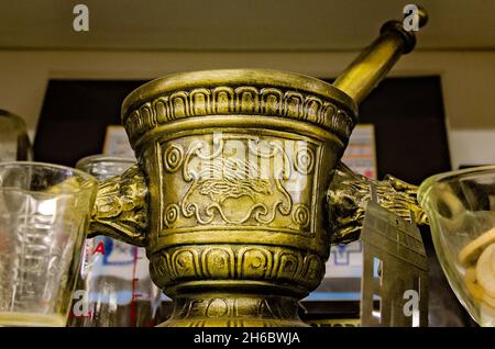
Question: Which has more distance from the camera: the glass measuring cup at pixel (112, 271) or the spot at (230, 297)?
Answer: That's the glass measuring cup at pixel (112, 271).

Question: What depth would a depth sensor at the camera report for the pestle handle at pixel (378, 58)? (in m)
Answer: I'd estimate 0.577 m.

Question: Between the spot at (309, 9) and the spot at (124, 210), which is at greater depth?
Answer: The spot at (309, 9) is further away.

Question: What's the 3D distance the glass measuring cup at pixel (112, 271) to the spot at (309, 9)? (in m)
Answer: Somewhere around 0.240 m.

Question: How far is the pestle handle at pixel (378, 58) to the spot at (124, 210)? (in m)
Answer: I'd say 0.196 m.

